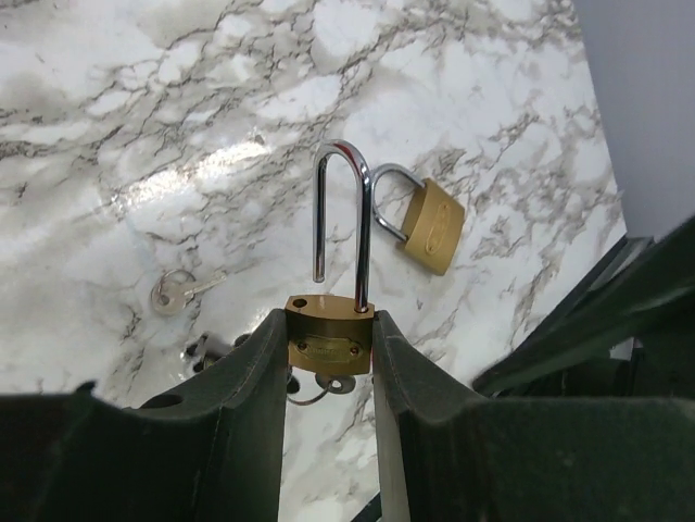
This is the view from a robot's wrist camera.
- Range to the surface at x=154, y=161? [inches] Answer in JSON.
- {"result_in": 9.4}
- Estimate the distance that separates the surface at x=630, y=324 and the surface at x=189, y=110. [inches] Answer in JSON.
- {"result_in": 9.6}
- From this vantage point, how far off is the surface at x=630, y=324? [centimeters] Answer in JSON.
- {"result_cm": 11.8}
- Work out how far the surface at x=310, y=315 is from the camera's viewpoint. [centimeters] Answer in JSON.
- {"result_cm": 13.3}
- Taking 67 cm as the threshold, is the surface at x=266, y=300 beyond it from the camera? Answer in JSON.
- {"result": false}
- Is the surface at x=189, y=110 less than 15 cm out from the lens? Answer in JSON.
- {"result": false}
